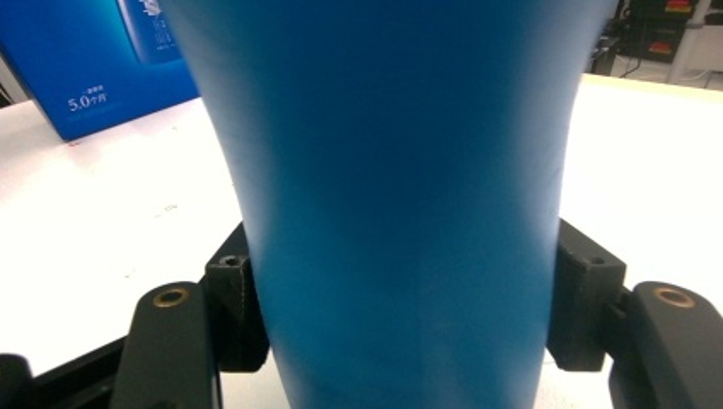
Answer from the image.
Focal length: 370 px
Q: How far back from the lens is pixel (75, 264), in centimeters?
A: It's 21 centimeters away.
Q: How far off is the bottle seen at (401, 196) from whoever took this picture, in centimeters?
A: The bottle seen at (401, 196) sits about 5 centimeters away.
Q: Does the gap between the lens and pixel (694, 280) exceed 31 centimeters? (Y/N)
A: N
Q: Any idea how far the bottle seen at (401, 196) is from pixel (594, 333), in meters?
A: The distance is about 0.05 meters.
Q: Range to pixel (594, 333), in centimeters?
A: Pixel (594, 333) sits about 7 centimeters away.
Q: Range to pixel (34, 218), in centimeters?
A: The camera is 25 centimeters from pixel (34, 218).
